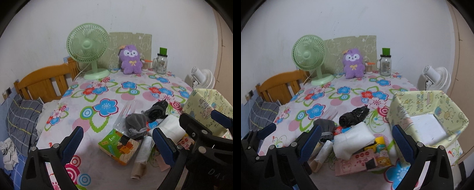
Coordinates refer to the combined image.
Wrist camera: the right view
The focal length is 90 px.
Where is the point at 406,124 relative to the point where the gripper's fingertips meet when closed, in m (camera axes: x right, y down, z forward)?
(0.087, 0.006, 0.010)

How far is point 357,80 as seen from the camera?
1.736 ft

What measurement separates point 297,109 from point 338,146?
293mm

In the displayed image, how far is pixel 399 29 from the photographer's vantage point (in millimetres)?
479

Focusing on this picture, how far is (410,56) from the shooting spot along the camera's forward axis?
0.601 metres

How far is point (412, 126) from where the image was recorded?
0.392ft

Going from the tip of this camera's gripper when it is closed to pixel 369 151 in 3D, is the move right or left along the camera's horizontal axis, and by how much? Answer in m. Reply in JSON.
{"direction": "right", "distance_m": 0.026}

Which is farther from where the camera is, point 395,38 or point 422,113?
point 395,38

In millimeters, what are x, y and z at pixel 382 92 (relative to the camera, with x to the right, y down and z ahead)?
(115, -32, 393)

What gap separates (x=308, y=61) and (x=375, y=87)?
0.387 meters

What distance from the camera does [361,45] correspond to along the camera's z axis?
0.571 meters

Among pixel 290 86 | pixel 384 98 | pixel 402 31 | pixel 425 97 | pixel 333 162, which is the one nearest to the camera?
pixel 333 162

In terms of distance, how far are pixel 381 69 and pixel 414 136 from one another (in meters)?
0.513

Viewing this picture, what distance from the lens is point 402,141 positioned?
0.080m

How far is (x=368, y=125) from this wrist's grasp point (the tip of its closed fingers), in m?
0.134

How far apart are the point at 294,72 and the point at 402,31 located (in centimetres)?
95.3

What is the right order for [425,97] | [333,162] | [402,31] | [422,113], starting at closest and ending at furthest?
[333,162] < [425,97] < [422,113] < [402,31]

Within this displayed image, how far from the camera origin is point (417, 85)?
2.490 ft

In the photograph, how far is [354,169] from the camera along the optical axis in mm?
136

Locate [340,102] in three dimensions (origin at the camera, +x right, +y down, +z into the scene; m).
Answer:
(-0.064, 0.010, 0.359)

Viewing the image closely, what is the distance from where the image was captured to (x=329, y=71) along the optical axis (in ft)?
2.216

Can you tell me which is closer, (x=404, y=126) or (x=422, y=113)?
(x=404, y=126)

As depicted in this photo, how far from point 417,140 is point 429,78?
28.52 inches

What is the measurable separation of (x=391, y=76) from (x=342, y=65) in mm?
376

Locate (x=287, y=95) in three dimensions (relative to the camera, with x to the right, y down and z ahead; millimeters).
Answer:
(-722, -50, 732)

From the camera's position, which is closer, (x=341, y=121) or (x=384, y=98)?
(x=341, y=121)

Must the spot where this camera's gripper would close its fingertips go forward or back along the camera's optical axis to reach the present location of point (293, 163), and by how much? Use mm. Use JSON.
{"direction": "back", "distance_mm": 87}
